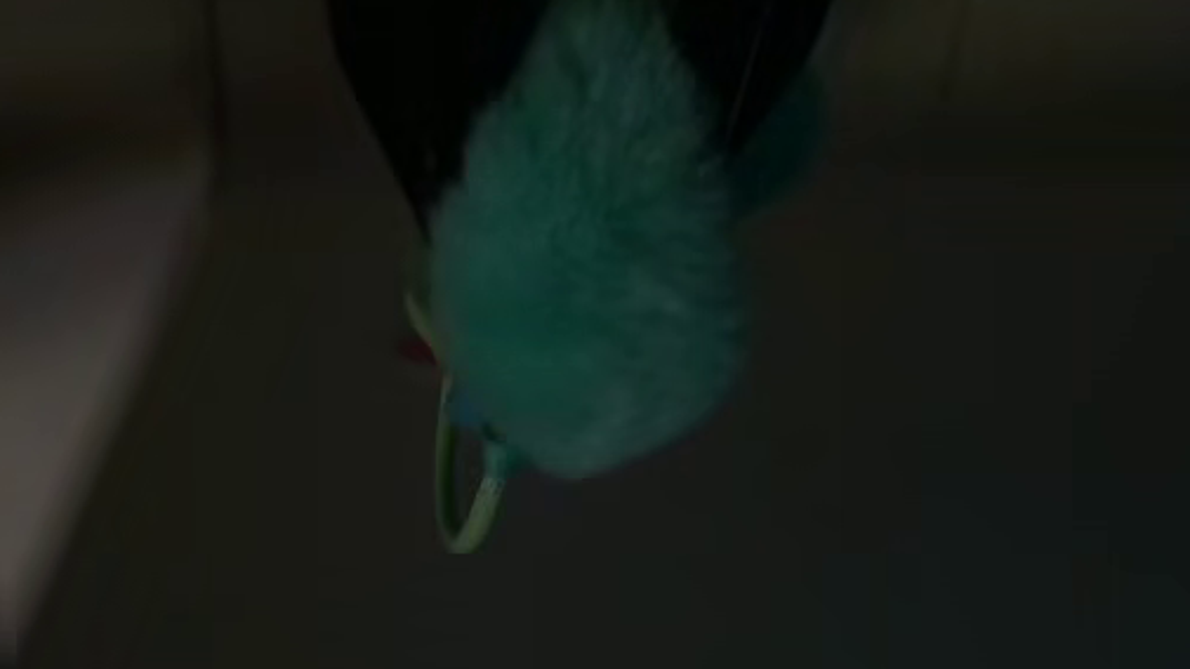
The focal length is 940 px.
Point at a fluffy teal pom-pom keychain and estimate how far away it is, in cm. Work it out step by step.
Location: (597, 305)
Edge pixels: (432, 218), (725, 175)
Size in the image = √((725 - 432)² + (218 - 175)²) = 296 px
Real size ≈ 2.5 cm
Distance = focal length · real size / size in the image = 940 · 2.5 / 296 = 7.9 cm
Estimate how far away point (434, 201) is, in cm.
8.1
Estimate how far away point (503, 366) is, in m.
0.08
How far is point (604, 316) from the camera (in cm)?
7.7
